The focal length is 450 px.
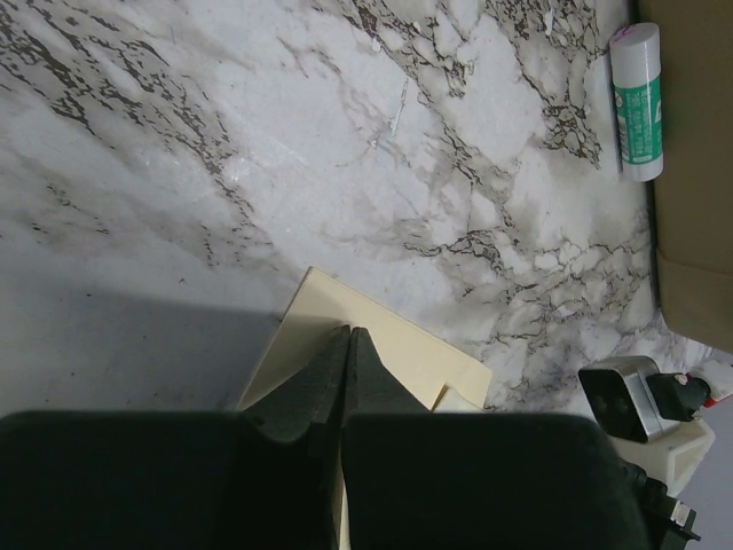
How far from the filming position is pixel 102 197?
0.097 m

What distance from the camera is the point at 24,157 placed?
0.283 feet

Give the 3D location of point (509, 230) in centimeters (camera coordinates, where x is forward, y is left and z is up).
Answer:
(20.2, -6.2, 2.2)

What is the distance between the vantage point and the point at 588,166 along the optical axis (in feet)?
0.763

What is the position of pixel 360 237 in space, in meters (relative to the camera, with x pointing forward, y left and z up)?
(0.147, 0.003, 0.014)

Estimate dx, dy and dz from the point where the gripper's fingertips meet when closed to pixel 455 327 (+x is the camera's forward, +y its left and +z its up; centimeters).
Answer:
(4.7, -4.4, -0.2)

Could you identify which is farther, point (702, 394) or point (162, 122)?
point (702, 394)

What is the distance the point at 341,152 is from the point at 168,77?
51mm

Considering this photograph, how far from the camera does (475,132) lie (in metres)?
0.169

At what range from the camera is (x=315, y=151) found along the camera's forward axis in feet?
0.417

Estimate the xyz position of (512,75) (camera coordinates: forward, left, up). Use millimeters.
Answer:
(173, -55, 80)

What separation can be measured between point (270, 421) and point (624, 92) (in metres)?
0.232

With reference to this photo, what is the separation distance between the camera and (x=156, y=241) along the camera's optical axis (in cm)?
10.7

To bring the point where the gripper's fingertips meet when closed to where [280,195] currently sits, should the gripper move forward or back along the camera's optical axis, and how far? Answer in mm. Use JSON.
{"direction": "back", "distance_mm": 25}

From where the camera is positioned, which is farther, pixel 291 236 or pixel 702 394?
pixel 702 394

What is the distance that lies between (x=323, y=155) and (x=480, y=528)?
0.115 m

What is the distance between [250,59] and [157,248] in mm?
51

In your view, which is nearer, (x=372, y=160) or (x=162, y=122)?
(x=162, y=122)

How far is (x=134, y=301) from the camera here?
10.7cm

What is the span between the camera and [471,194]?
17.7 cm

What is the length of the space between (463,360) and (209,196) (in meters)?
0.138

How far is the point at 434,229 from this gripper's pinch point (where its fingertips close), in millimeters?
53

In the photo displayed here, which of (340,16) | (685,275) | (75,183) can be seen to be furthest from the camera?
(685,275)

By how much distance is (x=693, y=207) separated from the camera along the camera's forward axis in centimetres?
26.9

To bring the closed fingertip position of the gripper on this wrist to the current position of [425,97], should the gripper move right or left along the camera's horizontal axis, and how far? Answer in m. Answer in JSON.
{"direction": "right", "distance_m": 0.025}

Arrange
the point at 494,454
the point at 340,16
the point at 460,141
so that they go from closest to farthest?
the point at 494,454 < the point at 340,16 < the point at 460,141
